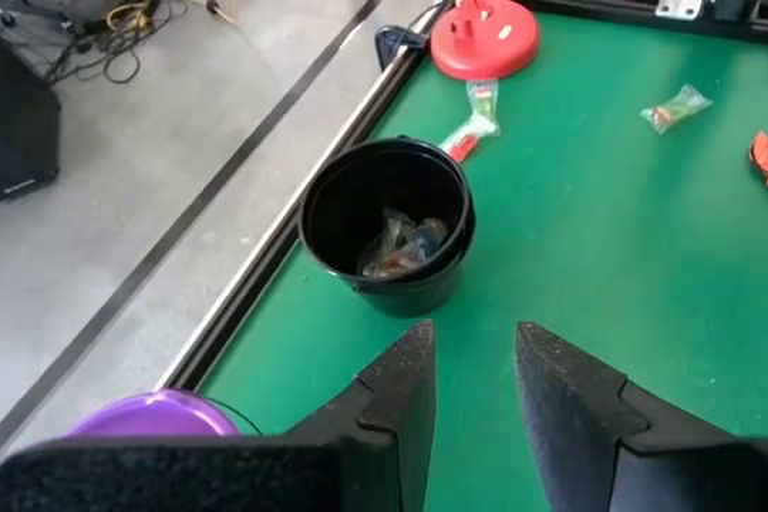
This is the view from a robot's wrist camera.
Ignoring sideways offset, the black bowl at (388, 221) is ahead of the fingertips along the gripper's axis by 371 mm.
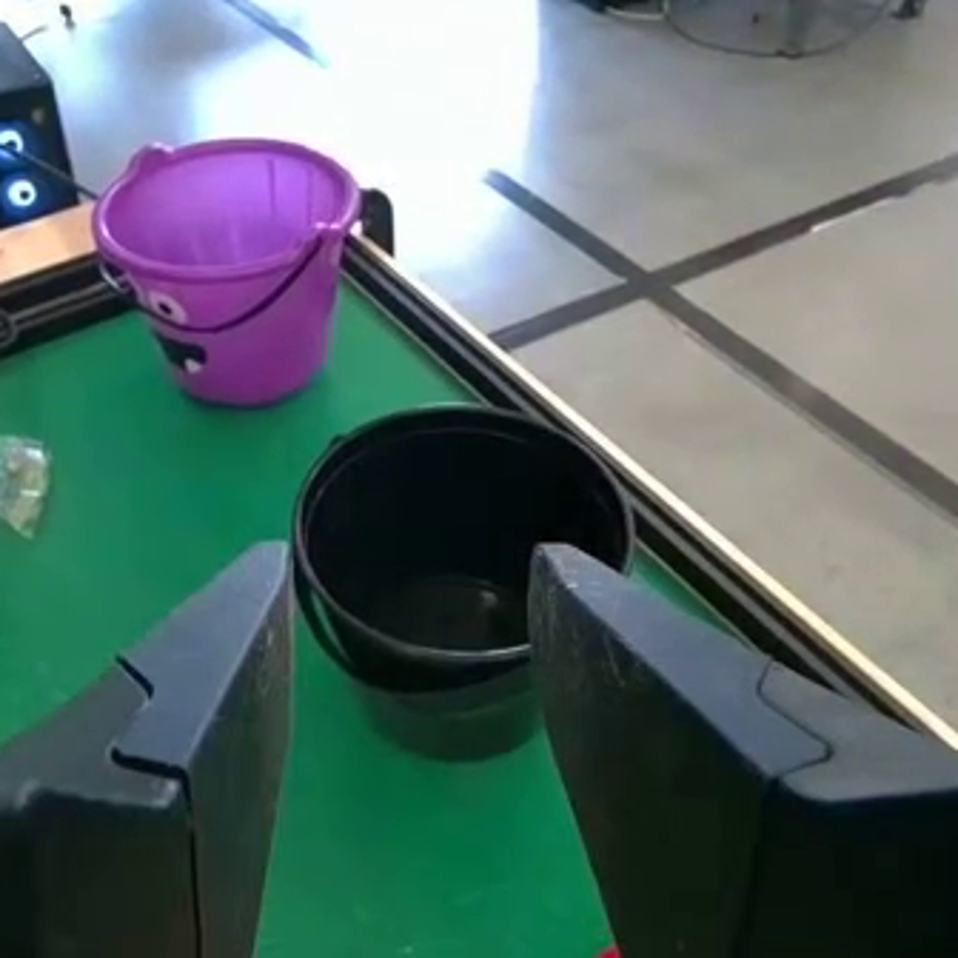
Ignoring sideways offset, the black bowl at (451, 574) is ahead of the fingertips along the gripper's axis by 357 mm.
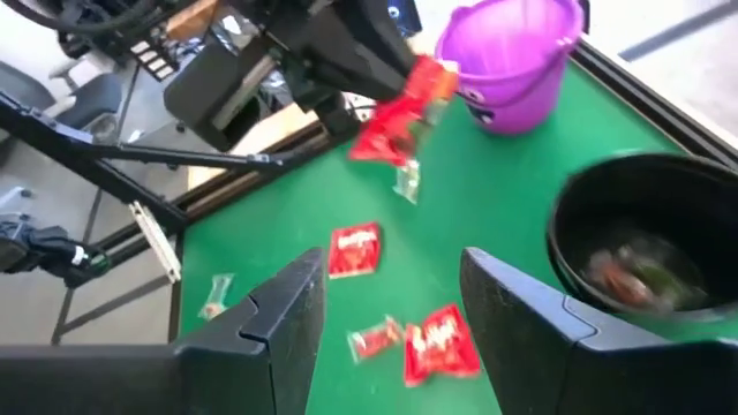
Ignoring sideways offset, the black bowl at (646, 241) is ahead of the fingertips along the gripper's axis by 238 mm.
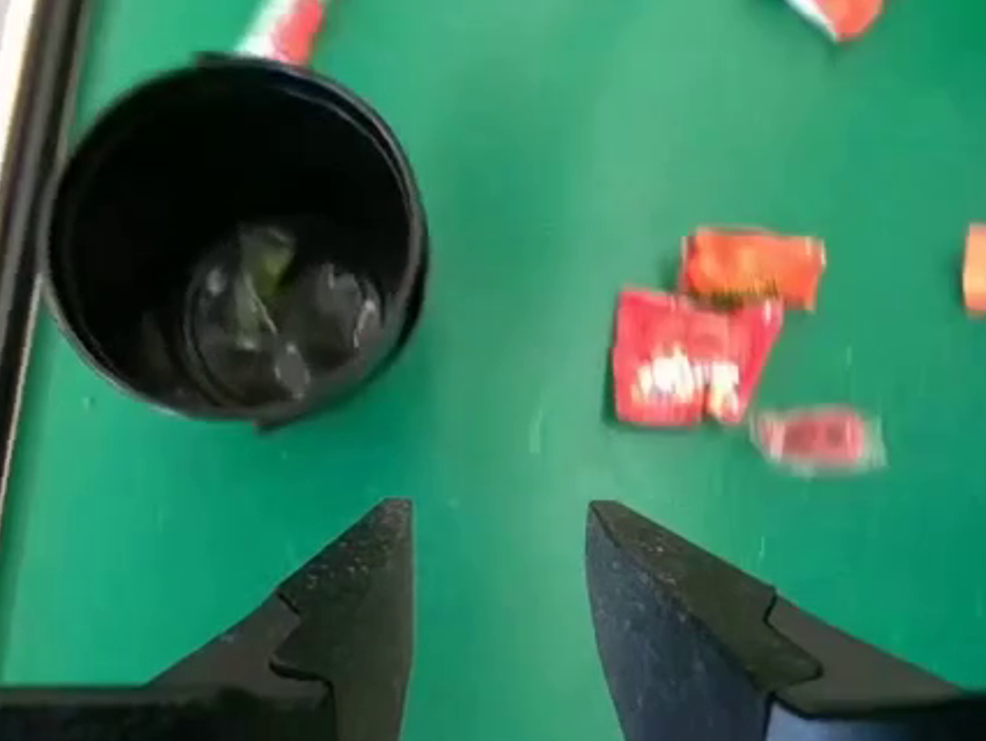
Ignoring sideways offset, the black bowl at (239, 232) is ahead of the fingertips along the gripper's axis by 296 mm.
